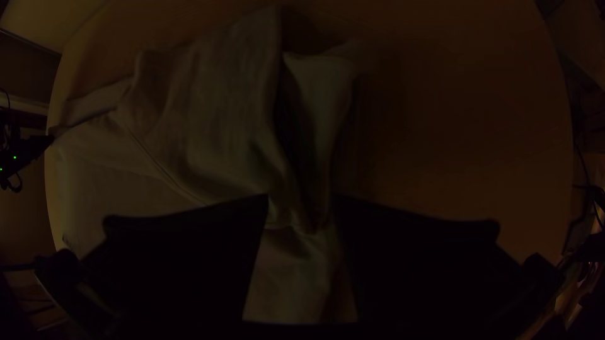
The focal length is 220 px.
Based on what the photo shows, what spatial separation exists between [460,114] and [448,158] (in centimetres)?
3.7

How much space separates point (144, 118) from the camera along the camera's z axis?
0.17 m

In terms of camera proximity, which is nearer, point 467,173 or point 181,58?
point 467,173

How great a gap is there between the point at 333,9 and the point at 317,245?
19.0 cm

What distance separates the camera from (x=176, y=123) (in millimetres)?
166

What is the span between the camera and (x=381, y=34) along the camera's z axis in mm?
152

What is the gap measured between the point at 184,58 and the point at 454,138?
9.78 inches

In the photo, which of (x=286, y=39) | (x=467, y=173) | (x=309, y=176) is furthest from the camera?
(x=286, y=39)

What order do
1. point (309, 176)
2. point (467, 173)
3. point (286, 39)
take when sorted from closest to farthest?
point (309, 176) → point (467, 173) → point (286, 39)

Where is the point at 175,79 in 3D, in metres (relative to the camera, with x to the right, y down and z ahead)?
(-0.120, -0.062, 0.175)

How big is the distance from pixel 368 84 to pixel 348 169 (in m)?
0.06

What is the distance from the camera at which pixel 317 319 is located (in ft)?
0.45

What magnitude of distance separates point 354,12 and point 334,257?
196mm

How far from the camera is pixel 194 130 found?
6.24 inches

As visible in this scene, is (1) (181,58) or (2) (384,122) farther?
(1) (181,58)

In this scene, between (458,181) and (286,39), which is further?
(286,39)

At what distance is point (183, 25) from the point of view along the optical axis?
18.9 cm

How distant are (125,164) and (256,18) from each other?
208mm

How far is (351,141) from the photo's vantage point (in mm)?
149

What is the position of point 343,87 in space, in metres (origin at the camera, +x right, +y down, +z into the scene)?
(0.022, -0.029, 0.108)

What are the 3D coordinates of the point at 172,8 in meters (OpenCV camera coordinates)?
(-0.163, -0.171, 0.198)

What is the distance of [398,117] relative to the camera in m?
0.14

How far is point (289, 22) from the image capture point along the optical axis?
16.6 centimetres
